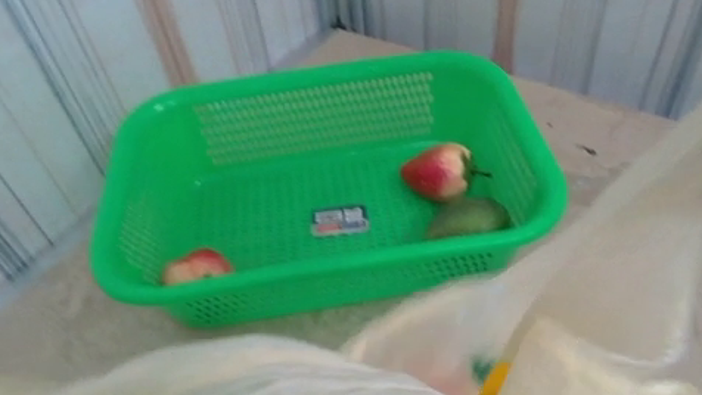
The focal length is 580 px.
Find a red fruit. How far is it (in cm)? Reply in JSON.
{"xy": [193, 267], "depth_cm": 47.2}
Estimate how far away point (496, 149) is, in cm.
55.4
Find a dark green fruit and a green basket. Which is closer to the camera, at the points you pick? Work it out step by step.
Dark green fruit: pixel (472, 217), depth ≈ 48.4 cm
Green basket: pixel (331, 184), depth ≈ 60.4 cm
Comparison: 48.4 < 60.4
Closer: dark green fruit
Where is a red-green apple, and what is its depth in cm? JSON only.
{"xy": [435, 171], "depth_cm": 54.5}
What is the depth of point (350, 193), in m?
0.594
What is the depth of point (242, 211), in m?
0.586
